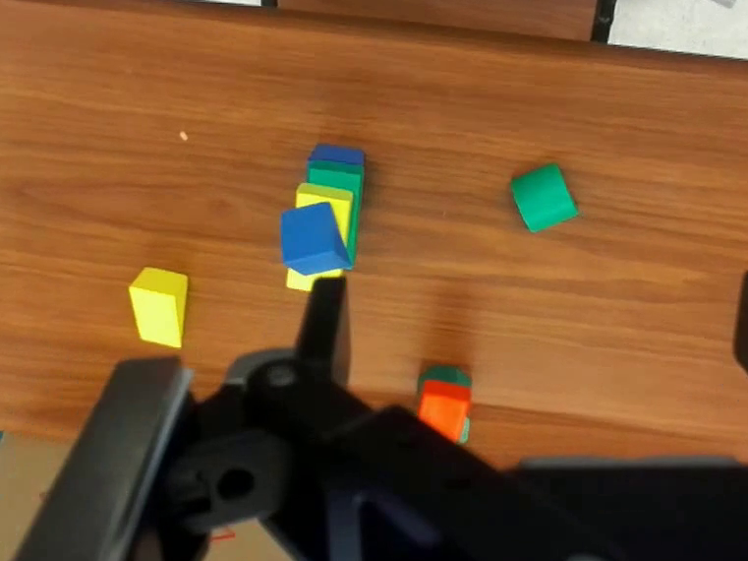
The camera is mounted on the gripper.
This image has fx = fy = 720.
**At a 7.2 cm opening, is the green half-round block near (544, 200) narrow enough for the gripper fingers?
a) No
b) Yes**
b

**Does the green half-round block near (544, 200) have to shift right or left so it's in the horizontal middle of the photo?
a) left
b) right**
a

